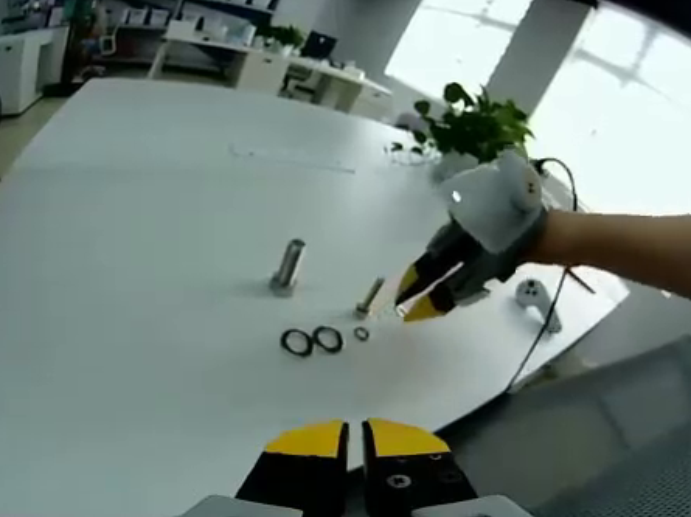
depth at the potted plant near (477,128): 92.0 centimeters
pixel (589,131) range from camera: 193.4 centimeters
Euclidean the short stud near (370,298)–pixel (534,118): 280.8 centimeters
